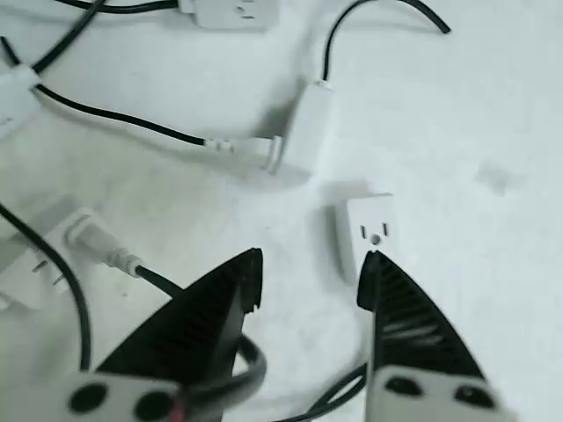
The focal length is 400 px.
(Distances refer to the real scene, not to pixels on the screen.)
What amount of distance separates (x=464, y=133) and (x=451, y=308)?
0.109 metres

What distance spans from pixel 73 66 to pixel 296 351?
196 mm

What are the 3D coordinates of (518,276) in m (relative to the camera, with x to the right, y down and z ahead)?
(0.145, 0.042, 0.240)

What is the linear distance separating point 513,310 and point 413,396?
7.86 inches

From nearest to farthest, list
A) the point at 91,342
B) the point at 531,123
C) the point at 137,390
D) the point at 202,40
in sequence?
the point at 137,390 → the point at 91,342 → the point at 202,40 → the point at 531,123

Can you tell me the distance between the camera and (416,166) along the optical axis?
0.799ft

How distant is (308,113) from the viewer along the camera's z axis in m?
0.206

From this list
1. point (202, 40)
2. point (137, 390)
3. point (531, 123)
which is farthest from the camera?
point (531, 123)

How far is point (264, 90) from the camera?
23.7 centimetres

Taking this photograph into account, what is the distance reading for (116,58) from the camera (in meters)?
0.226

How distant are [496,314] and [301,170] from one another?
14.4cm

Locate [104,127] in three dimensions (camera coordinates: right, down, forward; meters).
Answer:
(-0.093, -0.043, 0.217)

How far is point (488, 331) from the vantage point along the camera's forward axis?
0.755ft

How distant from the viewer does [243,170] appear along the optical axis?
225 millimetres

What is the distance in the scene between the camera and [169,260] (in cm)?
20.8

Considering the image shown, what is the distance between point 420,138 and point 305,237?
0.098m

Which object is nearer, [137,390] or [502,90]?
[137,390]

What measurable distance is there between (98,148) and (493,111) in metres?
0.243

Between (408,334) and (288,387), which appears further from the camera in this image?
(288,387)

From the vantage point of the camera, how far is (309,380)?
208 millimetres

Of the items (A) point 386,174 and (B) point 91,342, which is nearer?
(B) point 91,342

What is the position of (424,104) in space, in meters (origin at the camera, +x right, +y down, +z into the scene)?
(0.093, -0.064, 0.253)

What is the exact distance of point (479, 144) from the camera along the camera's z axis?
25.4 cm
